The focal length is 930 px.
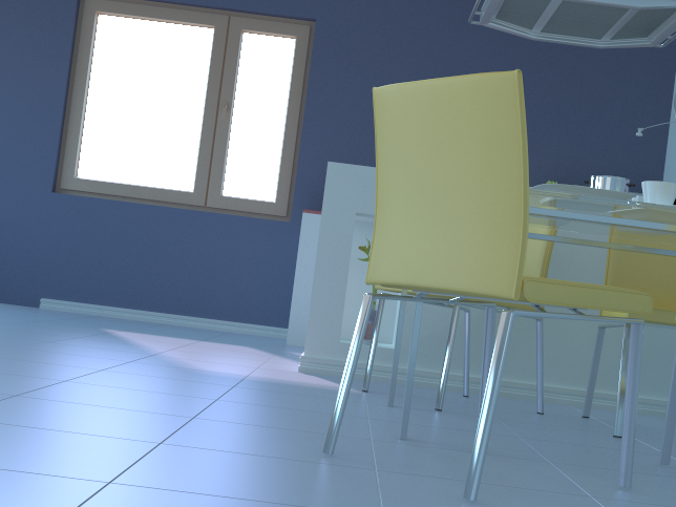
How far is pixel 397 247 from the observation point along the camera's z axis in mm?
1710

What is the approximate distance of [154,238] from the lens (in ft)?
18.8

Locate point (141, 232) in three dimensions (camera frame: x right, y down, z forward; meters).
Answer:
(-1.21, -0.13, 5.74)

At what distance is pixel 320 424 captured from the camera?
2151mm

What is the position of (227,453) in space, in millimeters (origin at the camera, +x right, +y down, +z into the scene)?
(-195, 354, 1639)

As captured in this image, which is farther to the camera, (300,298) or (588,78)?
(588,78)

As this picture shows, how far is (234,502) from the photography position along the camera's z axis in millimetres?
1284

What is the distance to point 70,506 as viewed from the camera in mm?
1159

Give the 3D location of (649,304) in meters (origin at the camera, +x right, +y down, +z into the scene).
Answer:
(0.59, 0.10, 1.76)

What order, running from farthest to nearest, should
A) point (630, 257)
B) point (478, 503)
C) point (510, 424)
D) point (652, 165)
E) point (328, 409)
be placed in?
point (652, 165), point (630, 257), point (510, 424), point (328, 409), point (478, 503)

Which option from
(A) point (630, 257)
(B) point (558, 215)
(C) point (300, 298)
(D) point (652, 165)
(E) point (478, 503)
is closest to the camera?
(E) point (478, 503)

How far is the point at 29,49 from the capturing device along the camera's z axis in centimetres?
580

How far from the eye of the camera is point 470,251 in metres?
1.58

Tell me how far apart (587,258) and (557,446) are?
4.50ft

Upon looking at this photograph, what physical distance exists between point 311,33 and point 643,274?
3.38 meters

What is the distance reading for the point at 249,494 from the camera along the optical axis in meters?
1.34

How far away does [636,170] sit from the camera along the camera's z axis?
571 cm

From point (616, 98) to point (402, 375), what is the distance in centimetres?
305

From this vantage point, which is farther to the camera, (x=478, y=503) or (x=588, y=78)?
(x=588, y=78)

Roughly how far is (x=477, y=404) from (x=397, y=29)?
130 inches

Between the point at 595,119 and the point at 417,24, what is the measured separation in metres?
1.24

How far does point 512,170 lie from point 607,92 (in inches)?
178
